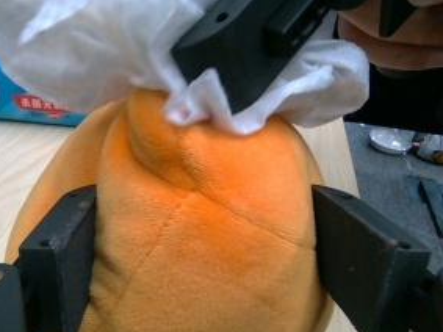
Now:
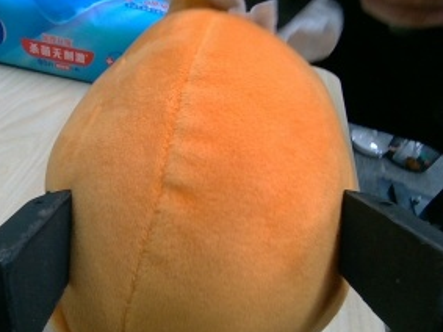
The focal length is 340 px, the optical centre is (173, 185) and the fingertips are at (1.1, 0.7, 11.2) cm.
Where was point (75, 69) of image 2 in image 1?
[66, 117]
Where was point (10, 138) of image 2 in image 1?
[5, 194]
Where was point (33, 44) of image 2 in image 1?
[24, 99]
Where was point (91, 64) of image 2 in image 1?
[80, 111]
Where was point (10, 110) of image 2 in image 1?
[6, 165]
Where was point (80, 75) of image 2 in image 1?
[71, 122]
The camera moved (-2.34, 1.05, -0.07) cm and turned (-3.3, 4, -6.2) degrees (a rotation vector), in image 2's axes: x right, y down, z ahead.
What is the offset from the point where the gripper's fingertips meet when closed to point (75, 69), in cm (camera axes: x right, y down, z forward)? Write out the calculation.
In image 1: (66, 117)
Lens distortion: small
With the camera's turn undone = (66, 117) rotated by (3.3, -4, 6.2) degrees = (47, 81)
Shift in x = 47 - 75 = -28 px
Pixels from centre = 47 - 173 = -126 px
Depth = (focal length × move right - pixels from centre × move ahead) / shift = (340 × (-2.34) - (-126) × (-0.07)) / (-28) = (-795.6 - 8.82) / (-28) = -804.42 / (-28) = 28.7 cm
Right of the camera = (x - centre x) × depth / focal length = (75 - 173) × 28.7 / 340 = -8.3 cm
Down from the camera = (y - centre y) × depth / focal length = (69 - 185) × 28.7 / 340 = -9.8 cm
Offset = (right, down, depth) - fingertips = (-8.3, -9.8, 28.7) - (1.1, 0.7, 11.2) = (-9.4, -10.5, 17.5) cm
Would the fingertips close on that exact spot? no
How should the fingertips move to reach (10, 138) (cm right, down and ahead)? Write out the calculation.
In image 1: (5, 194)
Lens distortion: small
With the camera's turn undone = (5, 194) rotated by (3.3, -4, 6.2) degrees = (-25, 154)
Shift in x = -25 - 10 = -35 px
Pixels from centre = -25 - 173 = -198 px
Depth = (focal length × move right - pixels from centre × move ahead) / shift = (340 × (-2.34) - (-198) × (-0.07)) / (-35) = (-795.6 - 13.86) / (-35) = -809.46 / (-35) = 23.1 cm
Right of the camera = (x - centre x) × depth / focal length = (10 - 173) × 23.1 / 340 = -11.1 cm
Down from the camera = (y - centre y) × depth / focal length = (138 - 185) × 23.1 / 340 = -3.2 cm
Offset = (right, down, depth) - fingertips = (-11.1, -3.2, 23.1) - (1.1, 0.7, 11.2) = (-12.2, -3.9, 11.9) cm
Would the fingertips close on that exact spot? no
